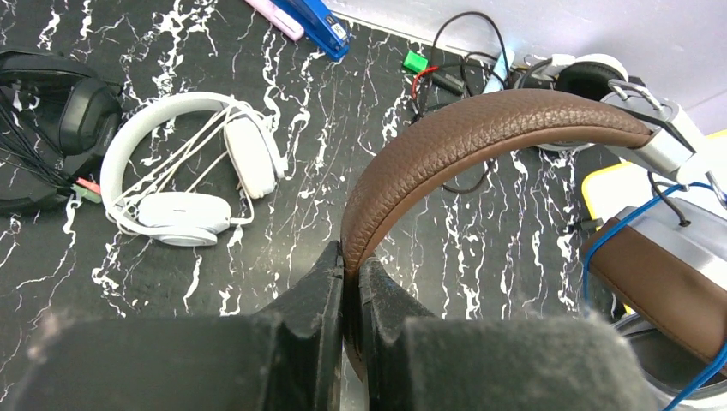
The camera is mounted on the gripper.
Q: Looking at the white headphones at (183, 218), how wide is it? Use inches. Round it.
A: about 7 inches
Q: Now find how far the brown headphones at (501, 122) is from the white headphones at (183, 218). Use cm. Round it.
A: about 34 centimetres
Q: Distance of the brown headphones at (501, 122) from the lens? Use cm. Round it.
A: about 10 centimetres
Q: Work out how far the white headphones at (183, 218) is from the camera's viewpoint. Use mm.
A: about 365 millimetres
